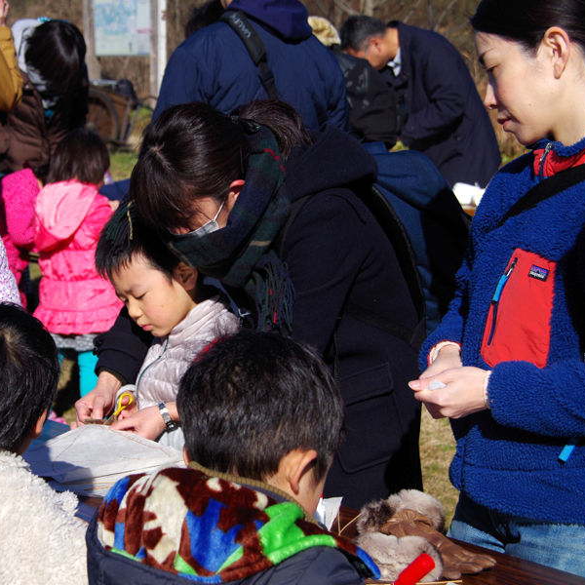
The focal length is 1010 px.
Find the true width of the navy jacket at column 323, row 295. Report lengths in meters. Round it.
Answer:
Somewhere near 0.53 meters.
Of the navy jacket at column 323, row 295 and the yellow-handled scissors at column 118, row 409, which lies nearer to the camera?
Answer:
It's the navy jacket.
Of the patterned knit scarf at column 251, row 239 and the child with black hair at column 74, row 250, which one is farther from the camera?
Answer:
The child with black hair is deeper.
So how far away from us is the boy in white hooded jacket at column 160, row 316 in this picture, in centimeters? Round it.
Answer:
Depth: 187 centimeters.
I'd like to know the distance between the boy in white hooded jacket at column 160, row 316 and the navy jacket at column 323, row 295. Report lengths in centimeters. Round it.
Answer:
About 37 centimeters apart.
